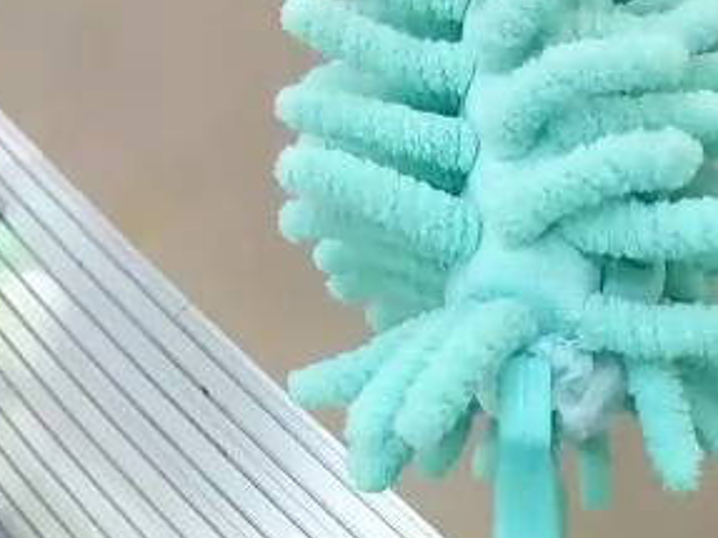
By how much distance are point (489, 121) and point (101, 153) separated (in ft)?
2.447

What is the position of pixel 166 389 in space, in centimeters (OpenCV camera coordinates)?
(-19.4, 11.5, 88.8)

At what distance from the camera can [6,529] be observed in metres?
0.912

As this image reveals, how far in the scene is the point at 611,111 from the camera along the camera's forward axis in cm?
11.8

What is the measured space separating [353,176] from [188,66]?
71.8cm

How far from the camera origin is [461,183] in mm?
132

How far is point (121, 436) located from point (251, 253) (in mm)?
280

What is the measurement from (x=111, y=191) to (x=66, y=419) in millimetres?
265

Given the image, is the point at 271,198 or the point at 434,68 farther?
the point at 271,198

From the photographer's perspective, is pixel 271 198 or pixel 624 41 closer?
pixel 624 41

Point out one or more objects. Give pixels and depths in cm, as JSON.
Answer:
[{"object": "teal duster", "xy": [524, 166], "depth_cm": 12.2}]

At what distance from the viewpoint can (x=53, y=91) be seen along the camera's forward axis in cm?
85.7

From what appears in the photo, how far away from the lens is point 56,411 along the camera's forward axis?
0.924 m

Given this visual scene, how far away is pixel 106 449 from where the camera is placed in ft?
2.932

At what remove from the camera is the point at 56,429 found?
0.919 metres

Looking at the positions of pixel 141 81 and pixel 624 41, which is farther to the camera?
pixel 141 81

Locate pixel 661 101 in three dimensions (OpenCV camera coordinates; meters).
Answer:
(0.040, -0.024, 0.117)

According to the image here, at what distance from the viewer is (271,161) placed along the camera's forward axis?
761 mm
